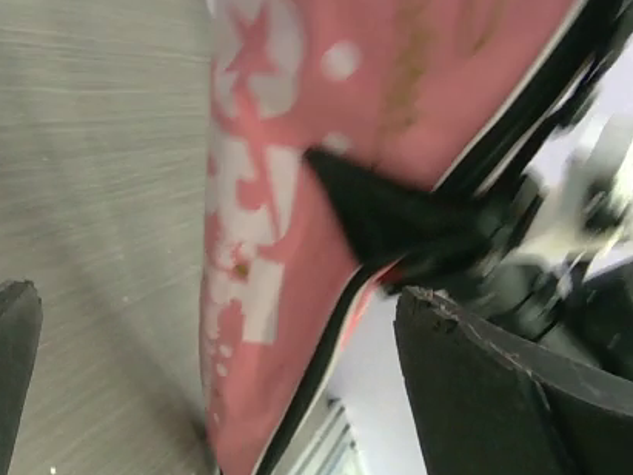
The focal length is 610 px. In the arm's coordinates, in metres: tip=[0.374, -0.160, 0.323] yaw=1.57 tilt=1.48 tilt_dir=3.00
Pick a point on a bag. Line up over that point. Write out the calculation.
Bag: at (430, 6)
Where the gripper would land: left of the picture
Error right in the picture ≈ 0.094 m
Error up in the picture ≈ 0.159 m
Picture right, in the arm's axes = (cos(yaw), sin(yaw)) = (cos(1.57), sin(1.57)) = (0.001, 1.000)
Picture up, in the arm's axes = (-sin(yaw), cos(yaw)) = (-1.000, 0.001)
Move = error right · picture right + error up · picture up = 0.094 · (0.001, 1.000) + 0.159 · (-1.000, 0.001) = (-0.159, 0.094) m
New position = tip + move = (0.374, -0.160) + (-0.159, 0.094) = (0.215, -0.066) m
Distance to move = √((-0.159)² + 0.094²) = 0.185 m
Lined up to begin with (within 0.02 m)? 0.185 ≥ 0.02, so no
